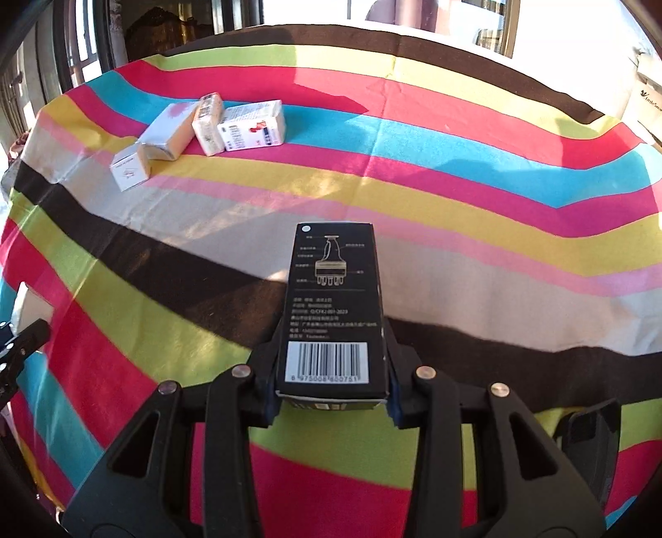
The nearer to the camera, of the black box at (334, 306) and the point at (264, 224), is the black box at (334, 306).
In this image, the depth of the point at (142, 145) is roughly 9 in.
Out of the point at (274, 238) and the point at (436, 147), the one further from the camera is the point at (436, 147).
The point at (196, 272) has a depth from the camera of 6 in.
